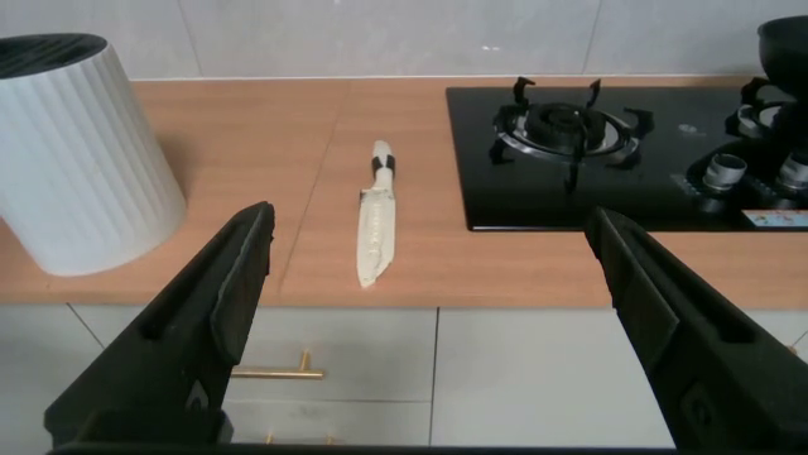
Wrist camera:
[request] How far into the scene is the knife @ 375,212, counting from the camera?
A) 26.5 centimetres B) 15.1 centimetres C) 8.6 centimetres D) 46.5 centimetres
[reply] D)
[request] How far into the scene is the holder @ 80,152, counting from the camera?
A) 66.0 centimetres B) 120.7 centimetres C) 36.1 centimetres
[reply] C)
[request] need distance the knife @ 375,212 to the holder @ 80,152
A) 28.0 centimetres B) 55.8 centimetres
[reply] A)
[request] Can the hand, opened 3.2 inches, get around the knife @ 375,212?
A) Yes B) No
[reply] A)
